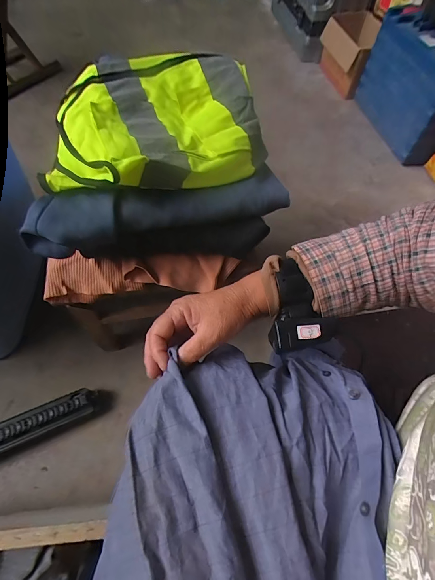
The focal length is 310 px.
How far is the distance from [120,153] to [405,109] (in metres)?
1.098

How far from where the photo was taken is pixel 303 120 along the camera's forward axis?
1.301 meters

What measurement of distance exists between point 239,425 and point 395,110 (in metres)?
1.244

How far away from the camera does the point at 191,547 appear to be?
23.9 cm

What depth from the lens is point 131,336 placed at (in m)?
0.756

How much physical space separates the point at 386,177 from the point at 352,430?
3.519ft

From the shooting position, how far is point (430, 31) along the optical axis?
0.999m

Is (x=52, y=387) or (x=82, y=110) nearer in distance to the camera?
(x=82, y=110)

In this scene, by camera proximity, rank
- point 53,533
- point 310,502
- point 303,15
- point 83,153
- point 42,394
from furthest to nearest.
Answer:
point 303,15, point 42,394, point 83,153, point 53,533, point 310,502

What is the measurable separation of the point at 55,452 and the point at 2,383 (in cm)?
20.8

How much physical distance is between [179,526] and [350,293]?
0.265 metres

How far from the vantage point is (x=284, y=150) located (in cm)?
119.1

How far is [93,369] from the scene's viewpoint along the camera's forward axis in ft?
2.421

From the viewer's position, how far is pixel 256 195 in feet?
1.346

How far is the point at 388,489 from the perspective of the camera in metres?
0.267

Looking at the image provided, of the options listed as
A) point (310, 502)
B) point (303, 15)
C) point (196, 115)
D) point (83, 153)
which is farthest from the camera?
point (303, 15)

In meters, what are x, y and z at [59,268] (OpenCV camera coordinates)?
(-0.236, -0.033, 0.464)

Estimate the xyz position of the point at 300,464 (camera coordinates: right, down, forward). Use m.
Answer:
(0.076, 0.159, 0.283)

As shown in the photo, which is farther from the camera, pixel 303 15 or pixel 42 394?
pixel 303 15

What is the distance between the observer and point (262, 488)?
0.263 meters

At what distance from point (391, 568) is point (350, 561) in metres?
0.057

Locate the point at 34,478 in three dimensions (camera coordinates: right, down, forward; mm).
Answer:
(-365, 376, 623)

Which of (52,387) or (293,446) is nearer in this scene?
(293,446)
